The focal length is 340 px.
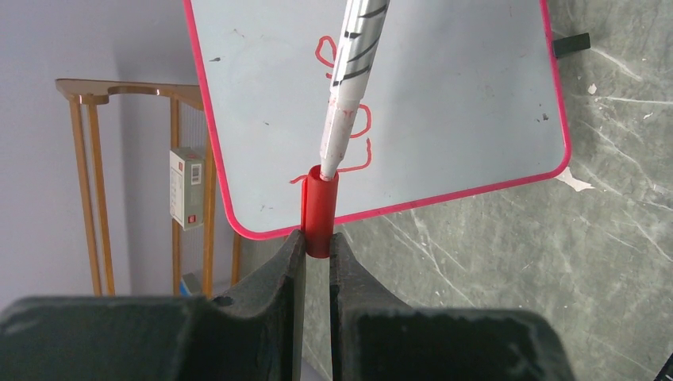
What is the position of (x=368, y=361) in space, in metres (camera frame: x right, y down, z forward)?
(0.003, 0.015, 0.031)

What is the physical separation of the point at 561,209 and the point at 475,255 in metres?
0.108

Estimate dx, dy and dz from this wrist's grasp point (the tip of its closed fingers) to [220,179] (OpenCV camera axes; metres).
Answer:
(-0.082, -0.027, 0.113)

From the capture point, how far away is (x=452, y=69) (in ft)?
0.933

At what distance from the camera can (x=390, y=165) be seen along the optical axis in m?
0.280

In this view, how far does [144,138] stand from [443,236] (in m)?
0.511

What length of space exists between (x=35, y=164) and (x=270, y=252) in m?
0.411

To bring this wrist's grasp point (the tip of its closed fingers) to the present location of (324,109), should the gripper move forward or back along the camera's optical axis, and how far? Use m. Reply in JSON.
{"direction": "forward", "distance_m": 0.123}

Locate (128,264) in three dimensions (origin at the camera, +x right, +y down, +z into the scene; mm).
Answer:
(-391, 136, 643)

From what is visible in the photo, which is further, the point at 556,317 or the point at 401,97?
the point at 556,317

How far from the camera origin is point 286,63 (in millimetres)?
268

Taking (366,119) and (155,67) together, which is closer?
(366,119)

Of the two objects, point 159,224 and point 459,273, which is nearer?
point 459,273

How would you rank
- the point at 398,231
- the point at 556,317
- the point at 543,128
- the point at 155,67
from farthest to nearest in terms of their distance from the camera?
1. the point at 155,67
2. the point at 398,231
3. the point at 556,317
4. the point at 543,128

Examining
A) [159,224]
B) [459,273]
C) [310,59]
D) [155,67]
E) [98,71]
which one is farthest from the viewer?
[159,224]

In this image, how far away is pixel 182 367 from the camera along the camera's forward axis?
30 mm

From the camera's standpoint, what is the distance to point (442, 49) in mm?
283

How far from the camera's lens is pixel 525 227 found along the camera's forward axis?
362 millimetres

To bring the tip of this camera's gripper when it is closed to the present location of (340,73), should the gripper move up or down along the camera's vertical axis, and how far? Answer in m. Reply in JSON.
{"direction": "up", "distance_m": 0.049}

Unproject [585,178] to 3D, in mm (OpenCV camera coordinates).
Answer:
(234, -14, 318)

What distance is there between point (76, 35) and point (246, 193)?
43.3cm

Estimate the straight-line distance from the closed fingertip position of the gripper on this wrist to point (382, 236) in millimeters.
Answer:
364

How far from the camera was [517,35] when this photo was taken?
29.2 centimetres

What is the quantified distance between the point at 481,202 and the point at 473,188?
0.114 meters

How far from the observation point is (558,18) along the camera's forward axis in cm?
31.1

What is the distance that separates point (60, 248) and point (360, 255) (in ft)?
1.624

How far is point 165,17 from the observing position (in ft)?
1.808
